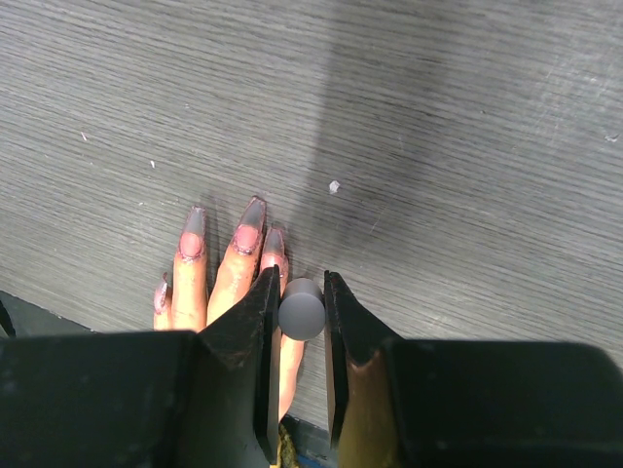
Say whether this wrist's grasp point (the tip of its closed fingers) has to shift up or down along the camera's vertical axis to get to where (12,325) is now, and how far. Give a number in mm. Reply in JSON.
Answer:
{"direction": "down", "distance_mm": 61}

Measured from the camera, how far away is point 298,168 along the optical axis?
0.138 m

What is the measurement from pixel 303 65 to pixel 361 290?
93 mm

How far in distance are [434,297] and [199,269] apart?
0.328ft

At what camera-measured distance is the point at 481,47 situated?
98mm

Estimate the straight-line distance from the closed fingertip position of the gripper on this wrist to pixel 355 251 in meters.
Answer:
0.023

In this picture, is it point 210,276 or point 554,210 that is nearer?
point 554,210

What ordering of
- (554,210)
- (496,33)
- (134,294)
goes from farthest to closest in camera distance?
1. (134,294)
2. (554,210)
3. (496,33)

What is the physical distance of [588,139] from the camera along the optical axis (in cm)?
10.2

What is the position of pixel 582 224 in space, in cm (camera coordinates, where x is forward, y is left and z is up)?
(11.7, -8.3, 0.3)

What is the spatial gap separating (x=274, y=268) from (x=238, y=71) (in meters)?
0.071

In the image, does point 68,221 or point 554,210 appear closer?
point 554,210

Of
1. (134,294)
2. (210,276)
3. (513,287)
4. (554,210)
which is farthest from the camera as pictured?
(134,294)

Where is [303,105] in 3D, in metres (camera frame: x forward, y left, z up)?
(0.123, 0.003, 0.041)

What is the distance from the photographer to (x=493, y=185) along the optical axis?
11.8 centimetres

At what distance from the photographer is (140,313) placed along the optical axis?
9.55 inches

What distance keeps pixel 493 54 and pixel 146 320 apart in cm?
23.7

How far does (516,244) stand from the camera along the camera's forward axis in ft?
0.420

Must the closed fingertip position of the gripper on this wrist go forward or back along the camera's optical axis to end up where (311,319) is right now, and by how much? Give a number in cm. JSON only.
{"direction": "back", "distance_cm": 2.7}

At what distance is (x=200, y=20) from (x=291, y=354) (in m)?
0.143

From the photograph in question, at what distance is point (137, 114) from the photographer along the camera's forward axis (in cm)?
14.6

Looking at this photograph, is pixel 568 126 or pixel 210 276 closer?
pixel 568 126

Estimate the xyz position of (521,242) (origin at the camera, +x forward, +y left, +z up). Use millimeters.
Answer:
(127, -70, -3)

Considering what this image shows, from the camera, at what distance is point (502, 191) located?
0.389 feet

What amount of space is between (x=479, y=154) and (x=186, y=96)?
0.329ft

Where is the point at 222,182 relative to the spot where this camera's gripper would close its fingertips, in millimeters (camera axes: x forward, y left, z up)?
(4, 34, 38)

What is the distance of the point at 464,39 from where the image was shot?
9.8cm
